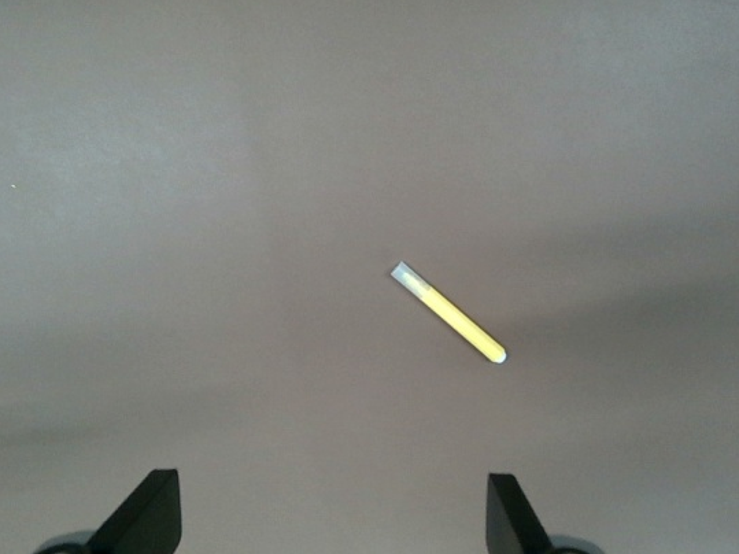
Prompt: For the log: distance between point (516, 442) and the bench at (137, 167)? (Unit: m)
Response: 0.439 m

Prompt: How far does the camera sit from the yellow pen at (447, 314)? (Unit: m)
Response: It's 0.485 m away.

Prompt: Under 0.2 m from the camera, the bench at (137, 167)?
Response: No.

